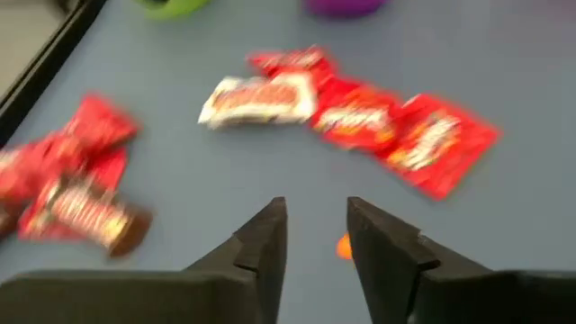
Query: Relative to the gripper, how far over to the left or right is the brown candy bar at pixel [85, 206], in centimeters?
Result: 16.9 centimeters left
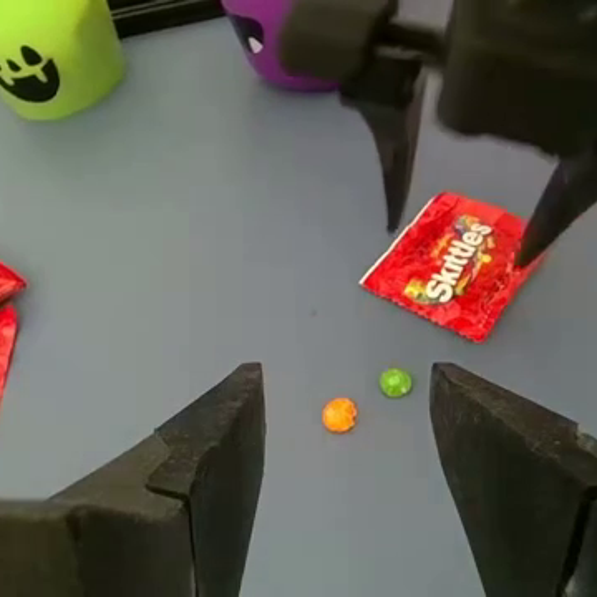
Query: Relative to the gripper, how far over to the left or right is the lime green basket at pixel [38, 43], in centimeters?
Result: 21.1 centimeters left
